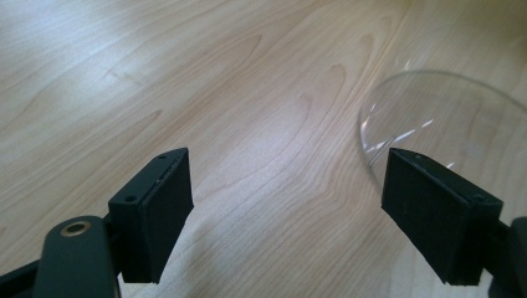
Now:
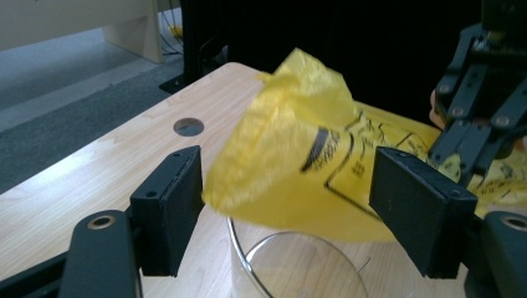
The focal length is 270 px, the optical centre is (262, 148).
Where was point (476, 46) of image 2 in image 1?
out of view
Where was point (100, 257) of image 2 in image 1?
on the gripper
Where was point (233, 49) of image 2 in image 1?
out of view
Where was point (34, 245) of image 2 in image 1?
[68, 34]
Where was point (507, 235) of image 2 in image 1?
on the gripper
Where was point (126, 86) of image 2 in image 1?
out of view
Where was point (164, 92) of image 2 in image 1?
out of view
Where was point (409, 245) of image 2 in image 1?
on the gripper
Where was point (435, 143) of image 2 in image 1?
out of view
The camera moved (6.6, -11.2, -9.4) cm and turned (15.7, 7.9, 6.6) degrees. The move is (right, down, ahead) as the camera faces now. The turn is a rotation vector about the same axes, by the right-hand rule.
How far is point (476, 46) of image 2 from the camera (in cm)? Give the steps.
In image 1: out of view, so can't triangulate
Depth by eye ≈ 16.2 cm
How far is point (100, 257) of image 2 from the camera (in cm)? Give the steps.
In image 1: it moves with the camera, so can't triangulate
Depth by eye ≈ 5.3 cm
